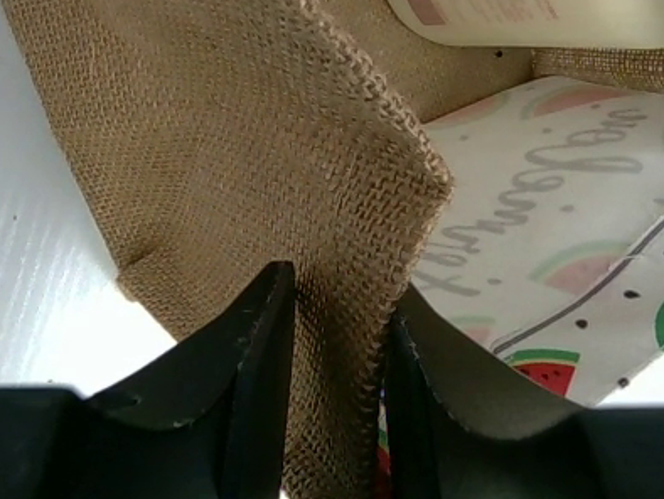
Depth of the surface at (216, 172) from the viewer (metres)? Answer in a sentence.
That's 0.168 metres.
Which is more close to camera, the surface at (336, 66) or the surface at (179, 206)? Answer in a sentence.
The surface at (336, 66) is closer.
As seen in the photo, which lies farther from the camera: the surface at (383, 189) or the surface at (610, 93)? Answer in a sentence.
The surface at (610, 93) is deeper.
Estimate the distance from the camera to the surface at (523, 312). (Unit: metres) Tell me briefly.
0.188 metres.
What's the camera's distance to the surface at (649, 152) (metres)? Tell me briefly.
Approximately 0.216 metres.
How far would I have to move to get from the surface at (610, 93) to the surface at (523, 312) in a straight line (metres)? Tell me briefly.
Just about 0.120 metres.
